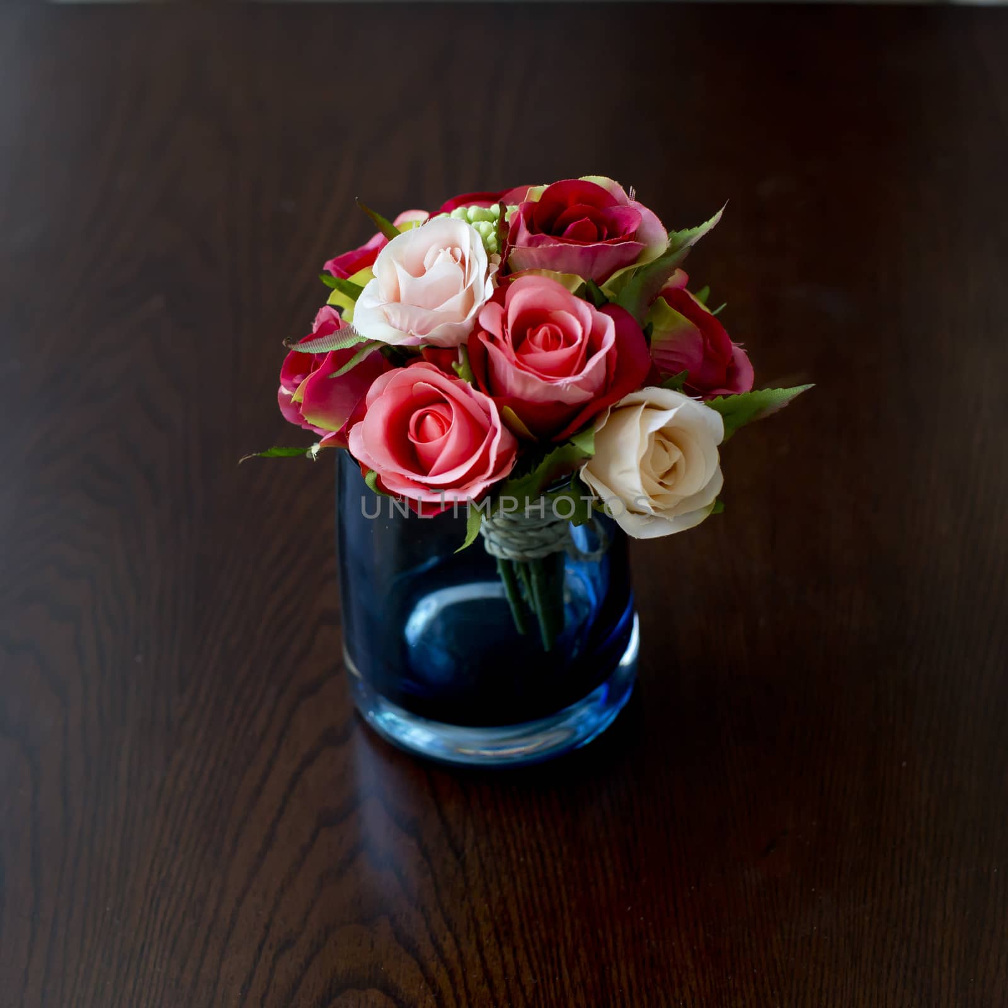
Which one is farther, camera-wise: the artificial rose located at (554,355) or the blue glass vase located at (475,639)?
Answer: The blue glass vase
